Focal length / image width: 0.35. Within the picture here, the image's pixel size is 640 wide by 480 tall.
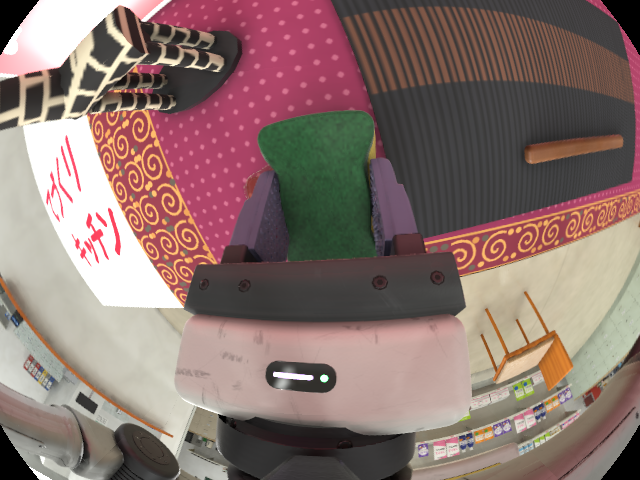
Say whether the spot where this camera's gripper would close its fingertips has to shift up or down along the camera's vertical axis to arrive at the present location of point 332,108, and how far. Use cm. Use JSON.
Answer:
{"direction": "up", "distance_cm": 6.3}

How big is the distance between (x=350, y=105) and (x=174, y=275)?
28.4 cm

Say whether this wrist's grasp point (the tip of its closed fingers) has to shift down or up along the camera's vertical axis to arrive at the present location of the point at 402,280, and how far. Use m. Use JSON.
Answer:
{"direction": "down", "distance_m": 0.042}

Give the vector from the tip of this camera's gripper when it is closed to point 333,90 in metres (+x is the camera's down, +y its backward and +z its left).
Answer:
(-0.074, -0.003, -0.005)

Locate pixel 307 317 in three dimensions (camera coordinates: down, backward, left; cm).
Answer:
(2.2, -6.0, 0.4)

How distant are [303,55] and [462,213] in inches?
6.97

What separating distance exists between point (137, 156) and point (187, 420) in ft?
8.375

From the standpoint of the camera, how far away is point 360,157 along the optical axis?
104mm

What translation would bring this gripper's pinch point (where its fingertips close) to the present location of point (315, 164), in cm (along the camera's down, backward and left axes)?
(-0.9, 1.6, 0.7)

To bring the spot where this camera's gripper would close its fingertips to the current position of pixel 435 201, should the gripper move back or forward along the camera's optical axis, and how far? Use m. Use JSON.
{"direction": "forward", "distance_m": 0.034}

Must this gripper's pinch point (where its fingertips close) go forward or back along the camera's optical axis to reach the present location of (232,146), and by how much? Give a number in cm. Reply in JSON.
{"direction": "forward", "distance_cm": 3.2}

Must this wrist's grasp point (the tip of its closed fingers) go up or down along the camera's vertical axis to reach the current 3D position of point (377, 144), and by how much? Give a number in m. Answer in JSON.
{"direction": "up", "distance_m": 0.040}

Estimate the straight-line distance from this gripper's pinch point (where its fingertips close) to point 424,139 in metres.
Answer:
0.084

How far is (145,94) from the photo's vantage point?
98 millimetres

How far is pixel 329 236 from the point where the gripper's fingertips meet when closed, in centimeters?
2.9

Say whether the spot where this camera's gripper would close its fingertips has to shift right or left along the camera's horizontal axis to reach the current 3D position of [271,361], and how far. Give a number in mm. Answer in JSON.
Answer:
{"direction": "left", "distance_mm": 17}

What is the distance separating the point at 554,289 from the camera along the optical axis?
3.355 feet

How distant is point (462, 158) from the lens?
0.140 metres

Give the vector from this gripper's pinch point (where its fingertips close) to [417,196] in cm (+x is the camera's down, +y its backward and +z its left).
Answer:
(-0.4, -3.4, -7.3)

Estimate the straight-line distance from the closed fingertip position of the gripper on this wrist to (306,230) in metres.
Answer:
0.028
